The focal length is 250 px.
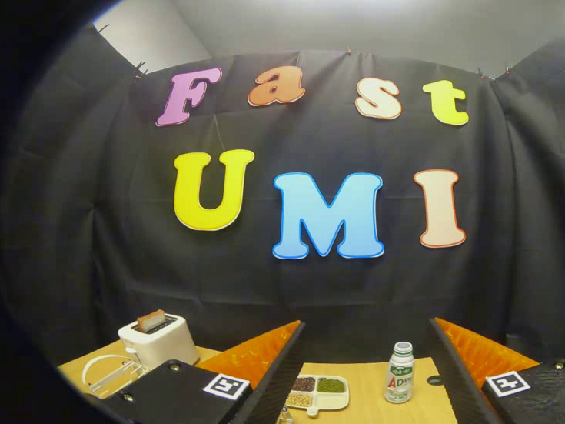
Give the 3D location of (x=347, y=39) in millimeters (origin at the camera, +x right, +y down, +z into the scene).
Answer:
(195, -917, 881)

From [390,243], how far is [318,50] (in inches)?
37.73

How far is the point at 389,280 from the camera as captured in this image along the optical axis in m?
0.71

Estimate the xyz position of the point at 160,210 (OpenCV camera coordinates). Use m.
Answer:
(-0.471, -0.013, 0.871)

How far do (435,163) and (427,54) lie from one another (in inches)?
26.54

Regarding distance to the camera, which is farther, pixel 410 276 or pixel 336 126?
pixel 336 126

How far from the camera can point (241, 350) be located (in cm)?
11.1

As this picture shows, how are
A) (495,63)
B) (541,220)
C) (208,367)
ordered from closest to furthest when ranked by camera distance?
1. (208,367)
2. (541,220)
3. (495,63)

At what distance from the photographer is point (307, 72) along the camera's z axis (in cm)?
86.3

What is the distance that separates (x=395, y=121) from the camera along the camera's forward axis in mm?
778

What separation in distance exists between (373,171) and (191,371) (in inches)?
31.33

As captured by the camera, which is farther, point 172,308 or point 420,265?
point 172,308

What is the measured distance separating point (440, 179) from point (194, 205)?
33.30 inches

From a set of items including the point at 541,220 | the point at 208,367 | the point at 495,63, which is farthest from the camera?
the point at 495,63

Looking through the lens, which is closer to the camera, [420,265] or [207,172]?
[420,265]

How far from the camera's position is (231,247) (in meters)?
0.81

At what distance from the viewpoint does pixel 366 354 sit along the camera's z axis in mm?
688

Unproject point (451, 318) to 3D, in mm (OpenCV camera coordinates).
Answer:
(544, 424, 640)

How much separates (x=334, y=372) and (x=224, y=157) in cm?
84.7

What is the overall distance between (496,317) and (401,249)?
49.1 cm

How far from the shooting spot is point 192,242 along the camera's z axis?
83.8cm

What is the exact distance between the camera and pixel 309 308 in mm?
747

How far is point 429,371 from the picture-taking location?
47.6 cm
